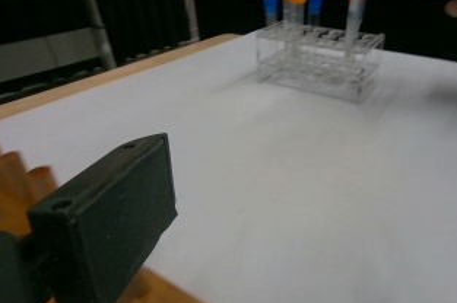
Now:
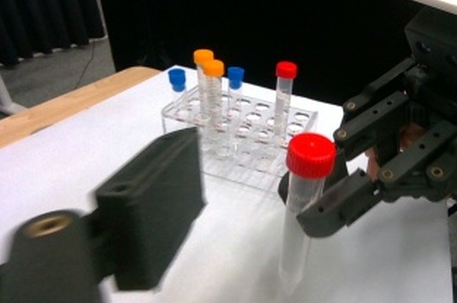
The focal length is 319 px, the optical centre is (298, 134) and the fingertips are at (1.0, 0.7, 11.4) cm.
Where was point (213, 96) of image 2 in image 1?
[296, 21]
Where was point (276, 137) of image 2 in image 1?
[347, 52]
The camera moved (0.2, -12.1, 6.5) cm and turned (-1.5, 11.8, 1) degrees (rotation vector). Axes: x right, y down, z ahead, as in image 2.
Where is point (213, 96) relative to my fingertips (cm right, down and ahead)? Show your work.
Same point in image 1: (296, 21)
Lens distortion: small
Without the rotation = (296, 21) rotated by (1.5, -11.8, -1) degrees = (227, 9)
Shift in y = 9 - 96 = -87 px
Pixels from centre = 9 - 134 = -125 px
Depth = (focal length * move down - pixels from centre * move ahead) / shift = (319 * (-12.1) - (-125) * 6.5) / (-87) = (-3859.9 - (-812.5)) / (-87) = -3047.4 / (-87) = 35.0 cm
Right of the camera = (x - centre x) * depth / focal length = (213 - 298) * 35.0 / 319 = -9.3 cm
Down from the camera = (y - centre y) * depth / focal length = (96 - 134) * 35.0 / 319 = -4.2 cm
From the fingertips = (right, down, depth) - fingertips = (-9.3, -4.2, 35.0) - (1.0, 0.7, 11.4) = (-10.3, -4.9, 23.6) cm
Between the fingers? no
